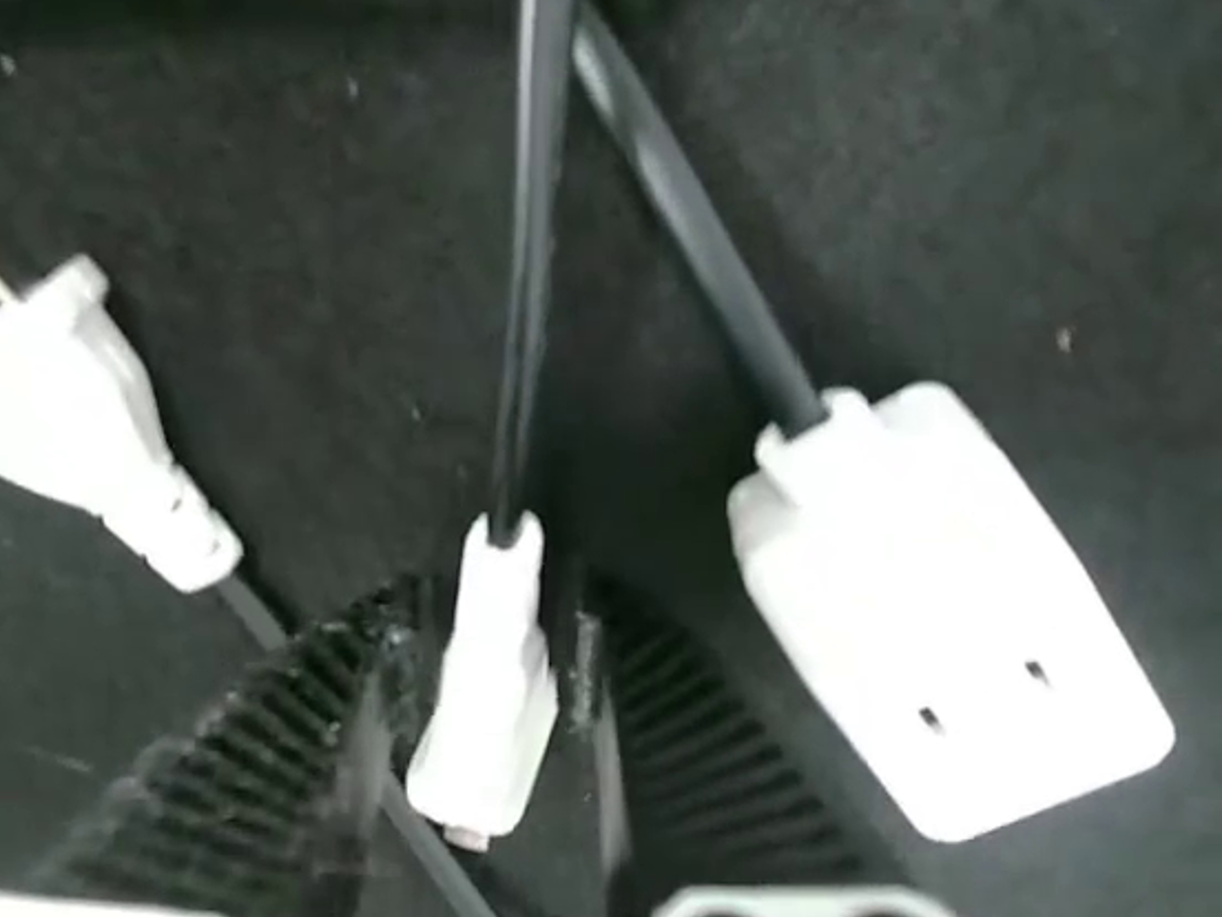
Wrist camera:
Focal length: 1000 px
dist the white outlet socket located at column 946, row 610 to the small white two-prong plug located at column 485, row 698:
5.0 centimetres.
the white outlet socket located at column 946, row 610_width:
3.0 centimetres.
